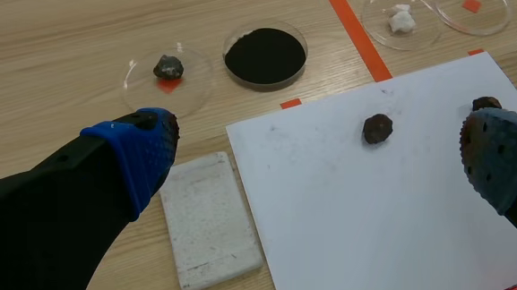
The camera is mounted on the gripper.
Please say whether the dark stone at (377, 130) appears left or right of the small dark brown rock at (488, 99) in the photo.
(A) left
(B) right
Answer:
A
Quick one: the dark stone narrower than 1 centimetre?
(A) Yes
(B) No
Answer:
B
